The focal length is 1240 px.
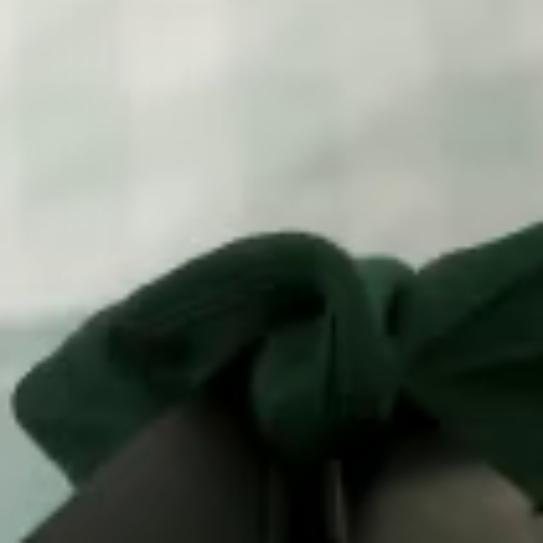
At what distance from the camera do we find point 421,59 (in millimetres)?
482

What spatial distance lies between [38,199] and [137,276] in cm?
4.5

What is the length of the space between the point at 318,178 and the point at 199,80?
0.058 meters

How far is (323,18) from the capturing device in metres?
0.477

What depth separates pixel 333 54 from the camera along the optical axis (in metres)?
0.476

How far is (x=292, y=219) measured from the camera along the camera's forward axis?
0.463 m

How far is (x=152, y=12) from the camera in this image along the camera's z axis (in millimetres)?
466

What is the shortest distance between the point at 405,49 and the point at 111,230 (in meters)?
0.135

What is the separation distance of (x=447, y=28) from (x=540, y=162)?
65 millimetres

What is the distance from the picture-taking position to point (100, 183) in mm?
453

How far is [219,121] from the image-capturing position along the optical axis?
46.4cm

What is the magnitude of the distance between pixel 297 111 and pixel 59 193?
0.094 meters

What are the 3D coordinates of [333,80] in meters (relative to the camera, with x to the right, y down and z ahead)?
(0.024, -0.074, 0.474)

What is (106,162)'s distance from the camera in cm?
45.4

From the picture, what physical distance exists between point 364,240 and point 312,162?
3.5 centimetres

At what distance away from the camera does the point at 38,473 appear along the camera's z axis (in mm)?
433

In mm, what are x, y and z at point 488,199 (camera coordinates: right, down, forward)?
(84, -28, 477)

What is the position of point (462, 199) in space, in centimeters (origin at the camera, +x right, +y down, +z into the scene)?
(7.4, -2.8, 47.6)
